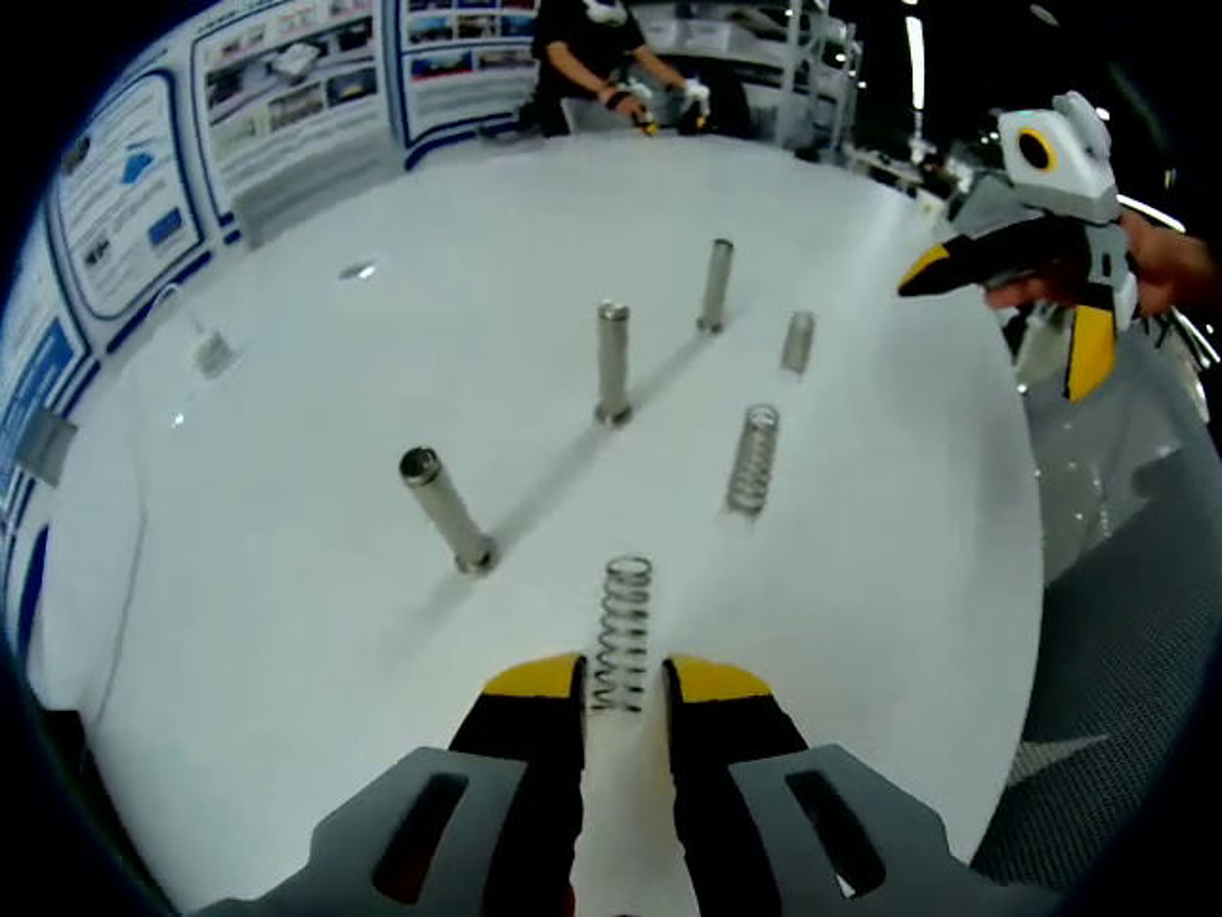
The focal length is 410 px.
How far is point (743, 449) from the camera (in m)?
0.173
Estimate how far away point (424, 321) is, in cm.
24.3
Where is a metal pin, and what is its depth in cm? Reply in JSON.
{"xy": [613, 411], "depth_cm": 17.9}
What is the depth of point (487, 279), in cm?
27.7
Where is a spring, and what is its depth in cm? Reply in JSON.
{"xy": [617, 679], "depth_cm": 11.9}
